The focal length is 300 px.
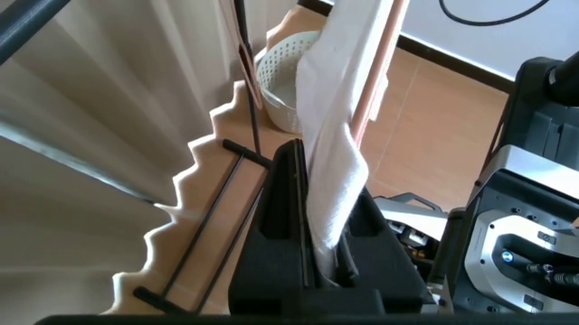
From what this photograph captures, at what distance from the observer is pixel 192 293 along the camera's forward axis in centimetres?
126.5

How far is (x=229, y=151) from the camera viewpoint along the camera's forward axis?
1484 mm

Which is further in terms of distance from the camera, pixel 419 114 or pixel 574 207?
pixel 419 114

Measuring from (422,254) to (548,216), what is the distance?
2.399 feet

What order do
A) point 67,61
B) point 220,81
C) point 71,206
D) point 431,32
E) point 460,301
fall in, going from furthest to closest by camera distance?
point 431,32 > point 220,81 > point 71,206 > point 67,61 > point 460,301

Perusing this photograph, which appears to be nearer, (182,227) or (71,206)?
(71,206)

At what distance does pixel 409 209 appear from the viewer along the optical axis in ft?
3.747

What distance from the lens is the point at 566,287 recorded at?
0.429 metres

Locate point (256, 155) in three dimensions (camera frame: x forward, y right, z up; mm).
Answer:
(1446, -147, 34)

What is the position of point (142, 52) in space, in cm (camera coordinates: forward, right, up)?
(79.9, -39.2, 30.0)

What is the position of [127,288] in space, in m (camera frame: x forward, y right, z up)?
(1.269, -0.691, -0.548)

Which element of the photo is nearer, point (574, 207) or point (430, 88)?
point (574, 207)

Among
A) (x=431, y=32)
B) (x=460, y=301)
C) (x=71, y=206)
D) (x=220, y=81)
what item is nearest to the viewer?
(x=460, y=301)

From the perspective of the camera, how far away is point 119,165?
2.841ft

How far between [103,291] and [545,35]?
225.9 cm

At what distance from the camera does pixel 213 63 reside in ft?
3.900

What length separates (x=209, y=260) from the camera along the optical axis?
4.304 feet

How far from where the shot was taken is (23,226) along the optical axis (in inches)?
26.83

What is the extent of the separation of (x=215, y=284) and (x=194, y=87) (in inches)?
32.94

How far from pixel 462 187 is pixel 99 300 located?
1696 mm

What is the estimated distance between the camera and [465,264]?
46.2cm

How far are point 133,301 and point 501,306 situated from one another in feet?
4.355

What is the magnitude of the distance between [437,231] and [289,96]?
3.080 ft
